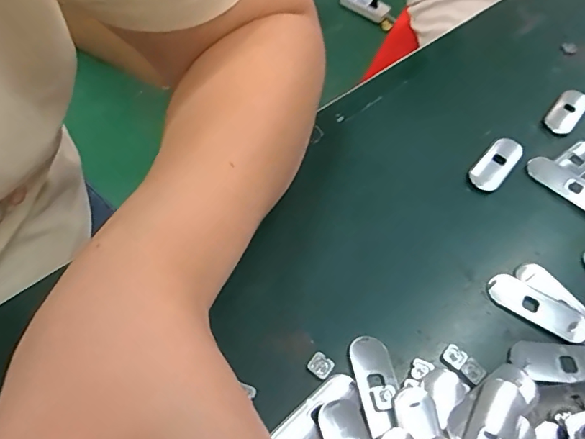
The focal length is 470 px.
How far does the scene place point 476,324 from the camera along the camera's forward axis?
0.800ft

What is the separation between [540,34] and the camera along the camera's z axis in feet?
1.28

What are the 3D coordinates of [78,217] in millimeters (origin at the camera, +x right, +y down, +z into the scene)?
(-160, -1, 341)

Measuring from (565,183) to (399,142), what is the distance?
0.338ft

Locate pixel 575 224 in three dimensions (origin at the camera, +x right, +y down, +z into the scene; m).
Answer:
(0.167, 0.003, 0.287)

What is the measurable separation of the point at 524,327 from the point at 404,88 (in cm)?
17.7

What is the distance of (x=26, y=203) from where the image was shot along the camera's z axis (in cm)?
27.6

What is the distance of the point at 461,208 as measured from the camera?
0.29 m

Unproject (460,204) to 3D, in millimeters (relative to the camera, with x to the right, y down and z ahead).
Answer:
(101, -9, 290)

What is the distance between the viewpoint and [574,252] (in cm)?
27.6

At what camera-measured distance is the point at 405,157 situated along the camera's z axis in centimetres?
30.4

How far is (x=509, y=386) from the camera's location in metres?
0.21

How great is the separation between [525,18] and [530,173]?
0.556 feet

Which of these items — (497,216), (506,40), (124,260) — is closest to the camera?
(124,260)

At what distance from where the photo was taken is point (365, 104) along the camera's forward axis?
31.9cm

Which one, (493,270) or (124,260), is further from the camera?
(493,270)

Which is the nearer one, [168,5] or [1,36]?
[1,36]

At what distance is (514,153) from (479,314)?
0.12 m

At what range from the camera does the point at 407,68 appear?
0.35 metres

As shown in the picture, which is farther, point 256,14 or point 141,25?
point 256,14

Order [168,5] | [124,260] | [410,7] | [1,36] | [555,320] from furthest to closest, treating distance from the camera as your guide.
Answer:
[410,7]
[555,320]
[168,5]
[1,36]
[124,260]

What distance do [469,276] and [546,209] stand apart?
76mm

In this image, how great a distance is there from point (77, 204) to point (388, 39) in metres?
0.76
